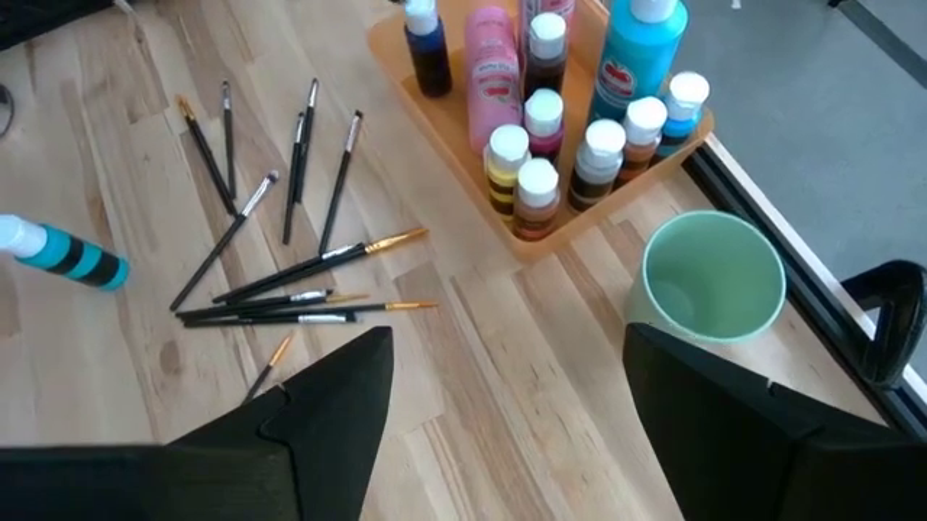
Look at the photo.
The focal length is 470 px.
[request] To guard the paintbrush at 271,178 against a sideways collision with the pink bottle at 494,81, on which side of the paintbrush should a bumper go, left or right?
[reply] right
[request] Of the pink bottle at 494,81 or the paintbrush, which one would someone be wrong to call the one on the right in this photo?
[reply] the paintbrush
